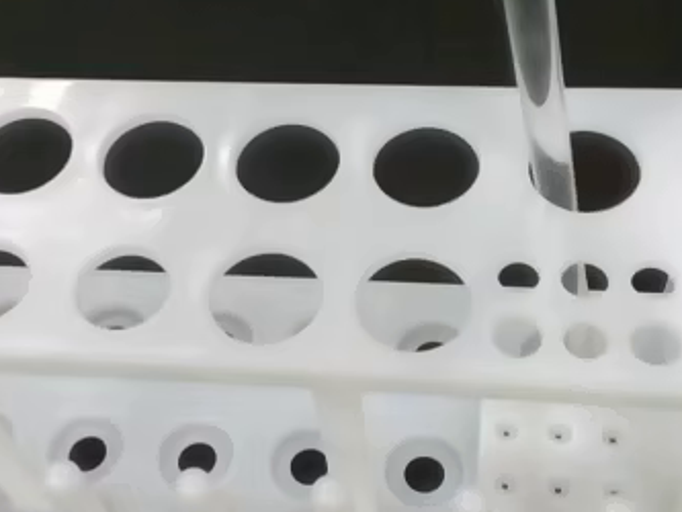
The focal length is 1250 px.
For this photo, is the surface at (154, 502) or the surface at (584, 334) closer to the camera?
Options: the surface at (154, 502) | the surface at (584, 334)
the surface at (584, 334)

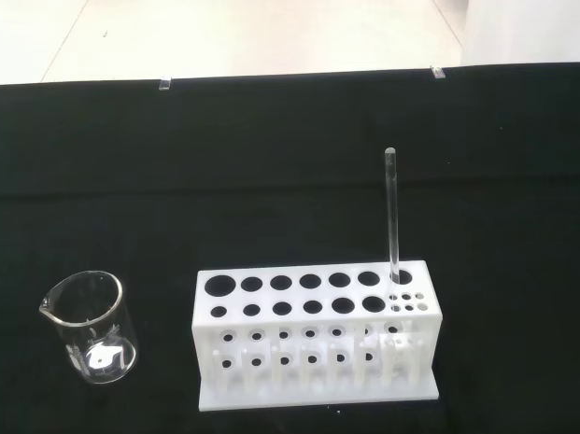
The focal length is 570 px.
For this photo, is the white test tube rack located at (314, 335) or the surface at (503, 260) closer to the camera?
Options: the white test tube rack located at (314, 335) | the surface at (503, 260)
the white test tube rack located at (314, 335)

